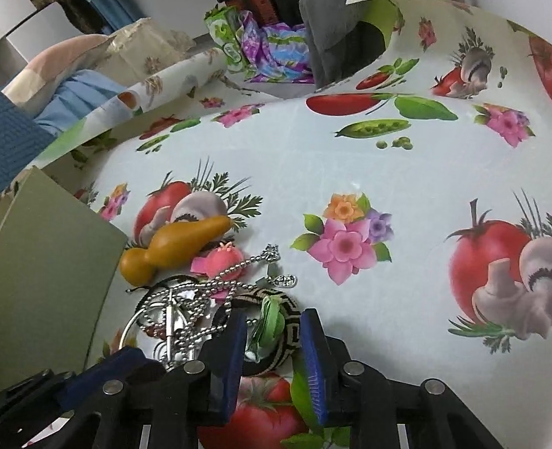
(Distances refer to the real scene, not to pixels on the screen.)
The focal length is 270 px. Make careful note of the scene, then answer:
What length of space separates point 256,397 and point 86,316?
0.496 ft

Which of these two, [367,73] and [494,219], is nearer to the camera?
[494,219]

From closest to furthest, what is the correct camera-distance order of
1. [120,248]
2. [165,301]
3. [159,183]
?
[165,301]
[120,248]
[159,183]

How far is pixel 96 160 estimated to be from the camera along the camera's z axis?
354 millimetres

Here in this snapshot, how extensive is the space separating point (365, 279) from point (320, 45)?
0.557m

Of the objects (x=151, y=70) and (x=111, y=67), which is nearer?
(x=111, y=67)

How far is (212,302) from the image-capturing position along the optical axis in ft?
0.504

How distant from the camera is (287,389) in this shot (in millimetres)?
120

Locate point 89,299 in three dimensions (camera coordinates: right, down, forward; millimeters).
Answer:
(-150, 57, 172)

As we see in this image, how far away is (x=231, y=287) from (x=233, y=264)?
0.046ft

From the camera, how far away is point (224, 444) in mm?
110

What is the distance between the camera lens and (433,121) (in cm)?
16.4

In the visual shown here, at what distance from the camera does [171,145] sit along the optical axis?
262 millimetres

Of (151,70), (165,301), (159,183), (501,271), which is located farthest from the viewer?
(151,70)

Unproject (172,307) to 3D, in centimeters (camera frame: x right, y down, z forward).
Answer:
(-6.7, 5.3, 15.9)

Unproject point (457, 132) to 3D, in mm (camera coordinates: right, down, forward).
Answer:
(130, -68, 153)

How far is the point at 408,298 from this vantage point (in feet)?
0.409

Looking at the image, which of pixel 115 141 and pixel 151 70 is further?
pixel 151 70

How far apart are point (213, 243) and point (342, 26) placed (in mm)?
492

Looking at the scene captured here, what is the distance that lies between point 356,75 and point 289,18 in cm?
97.7

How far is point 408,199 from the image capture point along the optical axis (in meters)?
0.149

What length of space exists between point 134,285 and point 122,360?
0.199 feet

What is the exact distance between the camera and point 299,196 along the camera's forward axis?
0.578 ft
